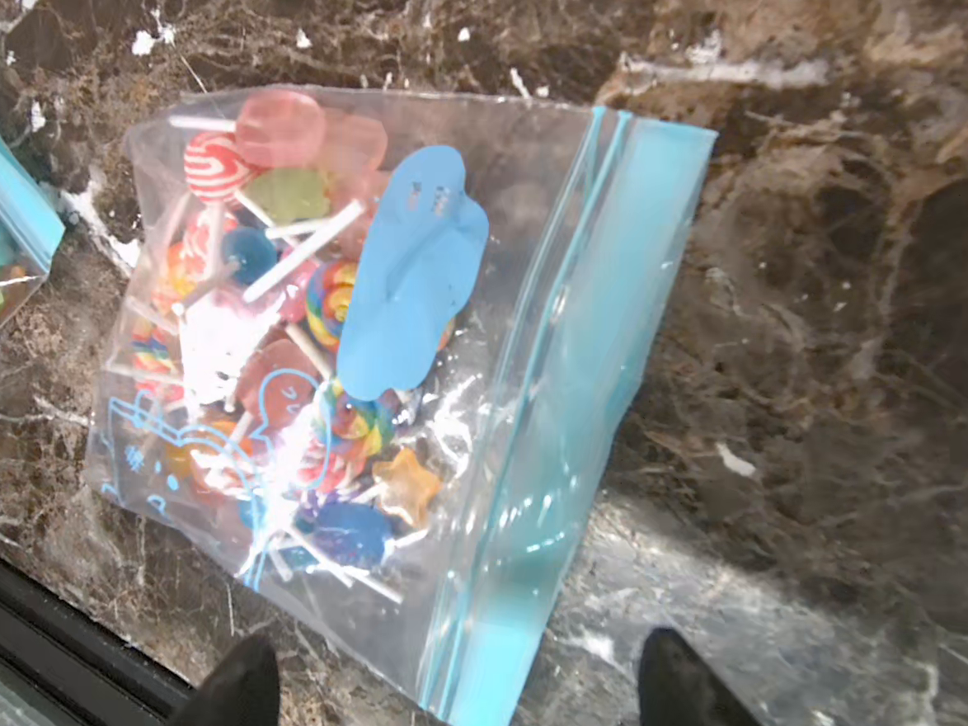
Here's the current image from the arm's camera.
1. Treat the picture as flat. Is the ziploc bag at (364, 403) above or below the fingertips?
The ziploc bag at (364, 403) appears above the fingertips in the picture.
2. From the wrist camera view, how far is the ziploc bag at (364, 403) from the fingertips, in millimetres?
Close to 58 millimetres.
